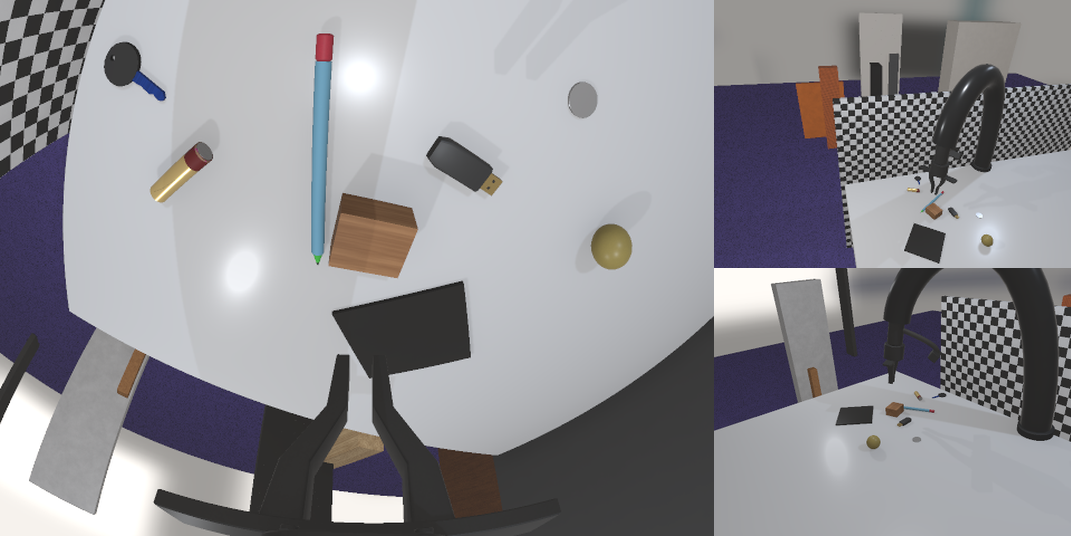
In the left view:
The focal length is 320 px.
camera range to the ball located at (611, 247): 0.184 m
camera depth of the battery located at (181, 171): 0.167 m
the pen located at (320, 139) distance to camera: 0.165 m
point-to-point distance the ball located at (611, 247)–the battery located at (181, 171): 0.296 m
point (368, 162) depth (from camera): 0.182 m
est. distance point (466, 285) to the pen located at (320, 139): 0.157 m
